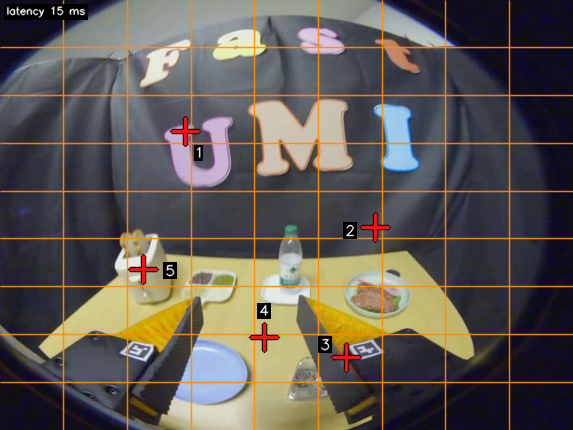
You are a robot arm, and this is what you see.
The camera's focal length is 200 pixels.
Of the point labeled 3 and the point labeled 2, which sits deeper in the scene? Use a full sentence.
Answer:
Measured from the camera, the farther of the point labeled 3 and the point labeled 2 is the point labeled 2.
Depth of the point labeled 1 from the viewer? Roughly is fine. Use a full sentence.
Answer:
Relative to the camera, the point labeled 1 sits at a depth of 69 cm.
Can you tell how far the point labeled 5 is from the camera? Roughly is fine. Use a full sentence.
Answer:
From the viewpoint of this photo, the point labeled 5 is 43 cm away.
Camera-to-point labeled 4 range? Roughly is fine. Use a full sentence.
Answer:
In this image, the depth of the point labeled 4 is roughly 39 cm.
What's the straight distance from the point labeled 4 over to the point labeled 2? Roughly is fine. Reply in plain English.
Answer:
Straight-line distance, the point labeled 4 to the point labeled 2: 59 cm.
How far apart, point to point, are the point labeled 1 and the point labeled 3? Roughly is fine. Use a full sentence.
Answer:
The segment joining the point labeled 1 and the point labeled 3 has a length of 89 cm.
